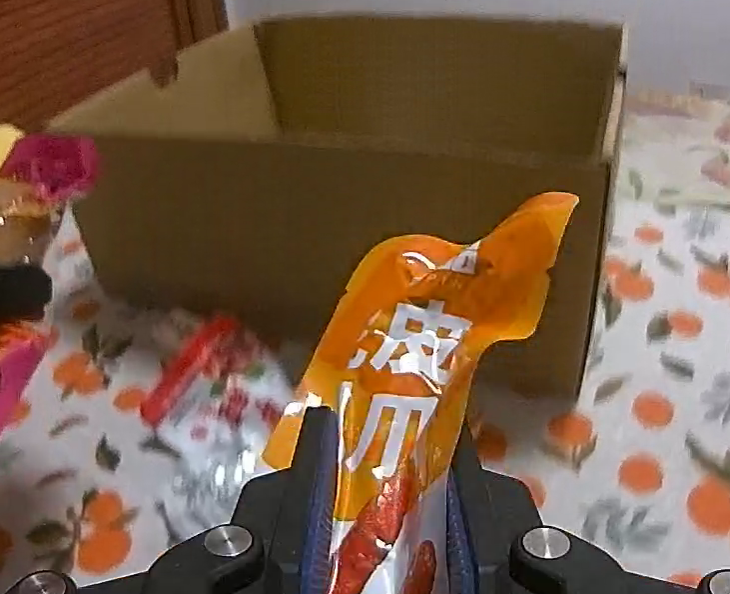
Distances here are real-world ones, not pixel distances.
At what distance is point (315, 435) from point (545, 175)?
0.14m

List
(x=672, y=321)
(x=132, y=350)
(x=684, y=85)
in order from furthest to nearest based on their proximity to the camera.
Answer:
(x=684, y=85), (x=132, y=350), (x=672, y=321)

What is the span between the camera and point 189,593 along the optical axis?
6.8 centimetres

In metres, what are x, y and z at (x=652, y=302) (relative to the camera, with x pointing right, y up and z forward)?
(0.164, -0.005, 0.325)

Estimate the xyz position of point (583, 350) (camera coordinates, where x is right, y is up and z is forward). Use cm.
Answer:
(9.5, -2.4, 25.7)

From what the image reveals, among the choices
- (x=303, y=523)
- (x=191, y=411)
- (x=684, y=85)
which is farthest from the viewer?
(x=684, y=85)

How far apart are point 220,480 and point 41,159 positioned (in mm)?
146

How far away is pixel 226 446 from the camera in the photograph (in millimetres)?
261

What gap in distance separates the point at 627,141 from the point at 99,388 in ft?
3.68

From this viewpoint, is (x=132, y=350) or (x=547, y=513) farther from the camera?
(x=132, y=350)

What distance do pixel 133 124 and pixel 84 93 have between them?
0.83 m

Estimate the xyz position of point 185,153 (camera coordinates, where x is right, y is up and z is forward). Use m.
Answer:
(-0.084, 0.066, 0.274)

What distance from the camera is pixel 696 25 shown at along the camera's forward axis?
1.71m

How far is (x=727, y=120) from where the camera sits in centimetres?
116.4

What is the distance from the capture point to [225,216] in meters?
0.29

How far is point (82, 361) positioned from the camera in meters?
0.34

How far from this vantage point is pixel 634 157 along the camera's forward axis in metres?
1.08

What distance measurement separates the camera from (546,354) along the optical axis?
265 millimetres

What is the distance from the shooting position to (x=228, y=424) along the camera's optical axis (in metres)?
0.27

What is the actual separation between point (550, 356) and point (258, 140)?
0.16m

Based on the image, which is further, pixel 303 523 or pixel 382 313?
pixel 382 313

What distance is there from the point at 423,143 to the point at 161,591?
447 millimetres

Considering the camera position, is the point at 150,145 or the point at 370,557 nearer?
the point at 370,557
